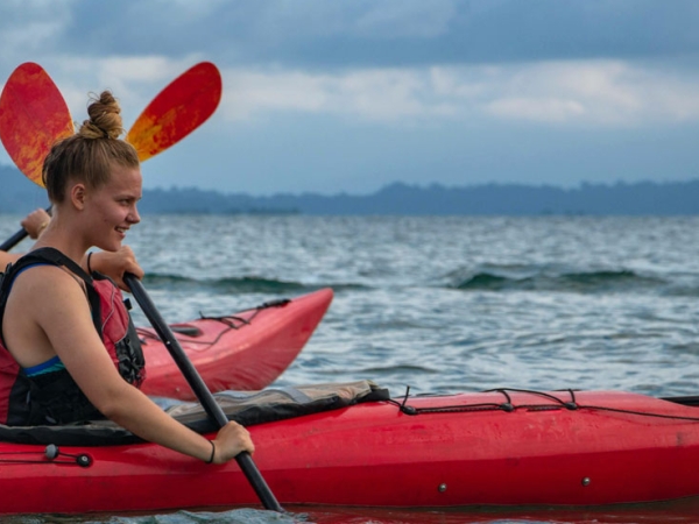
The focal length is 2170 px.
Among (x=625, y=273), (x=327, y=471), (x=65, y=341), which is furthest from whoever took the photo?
(x=625, y=273)

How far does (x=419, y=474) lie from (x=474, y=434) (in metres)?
0.29

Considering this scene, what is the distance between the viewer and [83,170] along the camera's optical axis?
6369 millimetres

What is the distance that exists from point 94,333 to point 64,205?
42cm

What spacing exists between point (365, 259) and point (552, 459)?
48.6 m

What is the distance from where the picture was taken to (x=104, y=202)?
643 centimetres

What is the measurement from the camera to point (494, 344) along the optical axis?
19.5m

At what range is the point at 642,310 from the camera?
1022 inches

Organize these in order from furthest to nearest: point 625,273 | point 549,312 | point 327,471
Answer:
point 625,273 > point 549,312 > point 327,471

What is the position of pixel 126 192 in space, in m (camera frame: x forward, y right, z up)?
(6.47, -0.66, 0.21)

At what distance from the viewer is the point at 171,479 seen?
23.5 ft

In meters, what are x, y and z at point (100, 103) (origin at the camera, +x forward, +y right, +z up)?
(6.56, -0.75, 0.48)

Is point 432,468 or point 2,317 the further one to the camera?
point 432,468

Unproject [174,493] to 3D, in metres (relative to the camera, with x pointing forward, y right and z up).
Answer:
(7.18, -0.58, -0.76)

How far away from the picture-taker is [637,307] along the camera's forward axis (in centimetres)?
2668

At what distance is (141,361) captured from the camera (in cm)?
710

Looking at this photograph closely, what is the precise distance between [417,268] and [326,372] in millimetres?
31437

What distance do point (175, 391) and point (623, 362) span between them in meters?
5.11

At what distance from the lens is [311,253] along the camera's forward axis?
66.3 meters

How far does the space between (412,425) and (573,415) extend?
2.28 feet

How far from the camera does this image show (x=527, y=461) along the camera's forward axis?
7951 mm

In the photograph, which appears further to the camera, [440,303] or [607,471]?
[440,303]

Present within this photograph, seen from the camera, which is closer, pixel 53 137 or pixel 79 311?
pixel 79 311
